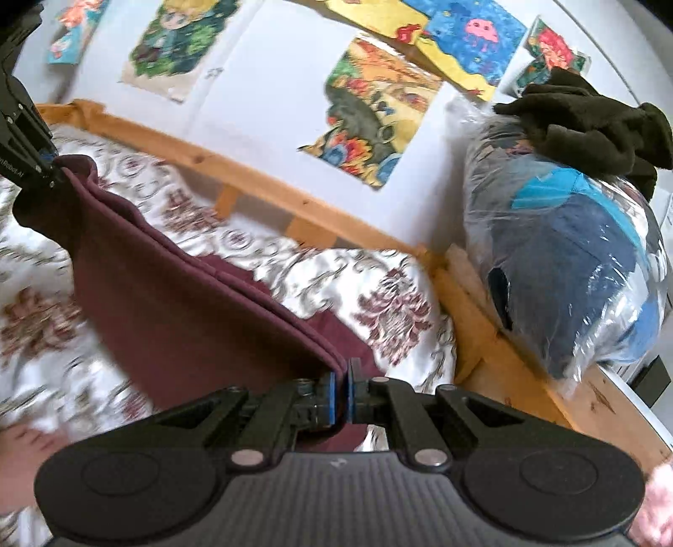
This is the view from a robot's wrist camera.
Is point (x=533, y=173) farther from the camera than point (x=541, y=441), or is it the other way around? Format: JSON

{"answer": "point (x=533, y=173)"}

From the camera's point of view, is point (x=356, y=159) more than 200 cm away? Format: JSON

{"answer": false}

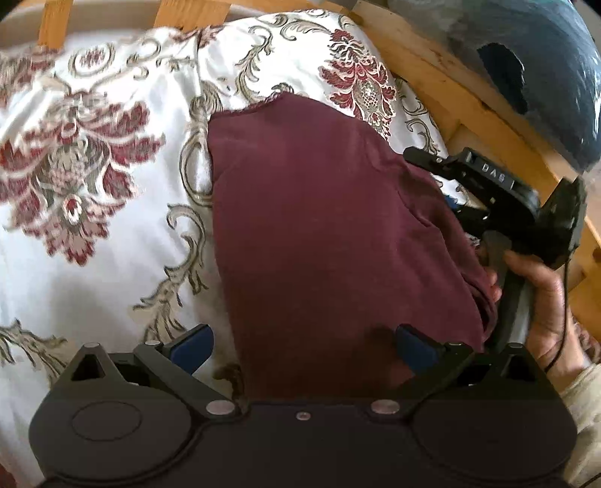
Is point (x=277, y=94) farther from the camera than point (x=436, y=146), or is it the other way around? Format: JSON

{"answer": "point (x=436, y=146)"}

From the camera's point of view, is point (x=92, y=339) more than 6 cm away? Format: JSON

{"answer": true}

